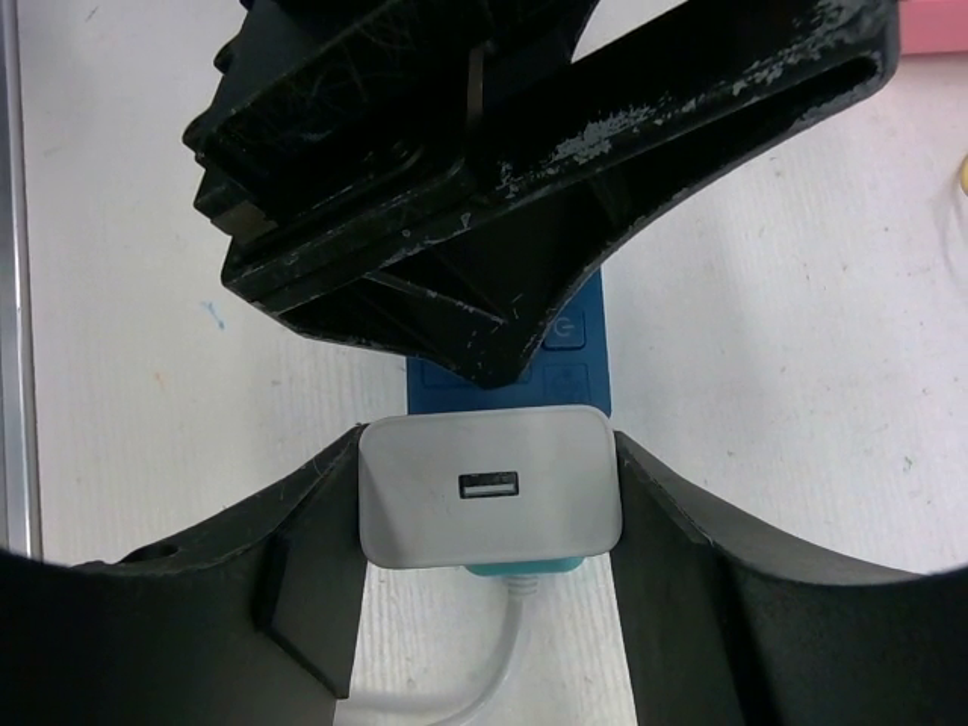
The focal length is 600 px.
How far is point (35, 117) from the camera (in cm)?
27.9
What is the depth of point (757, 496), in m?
0.253
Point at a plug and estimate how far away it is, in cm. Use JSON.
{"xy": [489, 487], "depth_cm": 12.1}
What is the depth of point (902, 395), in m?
0.259
